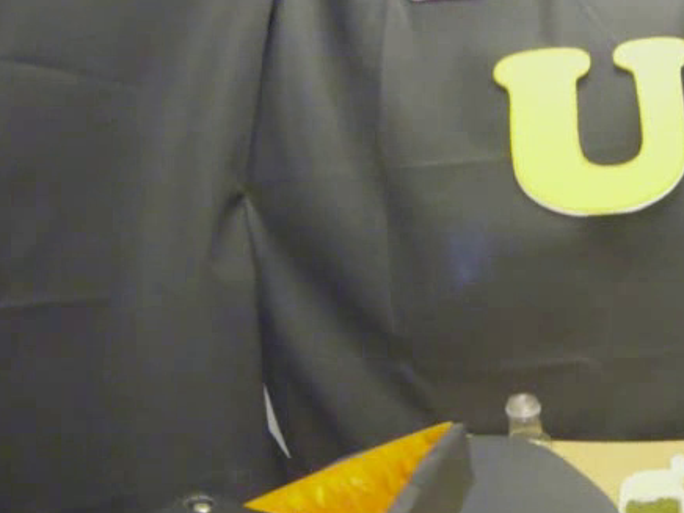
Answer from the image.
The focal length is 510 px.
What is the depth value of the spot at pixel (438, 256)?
Roughly 0.885 m.

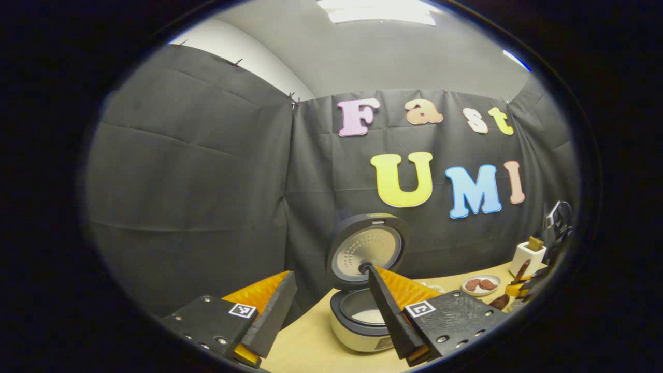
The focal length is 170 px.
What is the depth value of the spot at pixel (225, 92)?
Roughly 0.620 m.

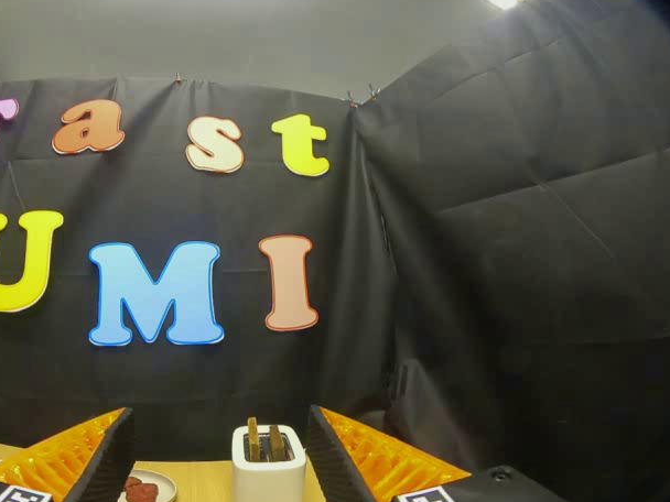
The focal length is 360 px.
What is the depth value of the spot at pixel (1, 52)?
Roughly 1.718 m.

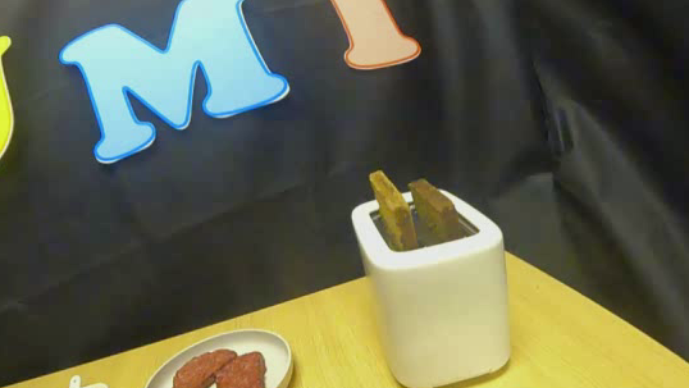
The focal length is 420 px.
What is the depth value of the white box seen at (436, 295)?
Roughly 0.303 m.

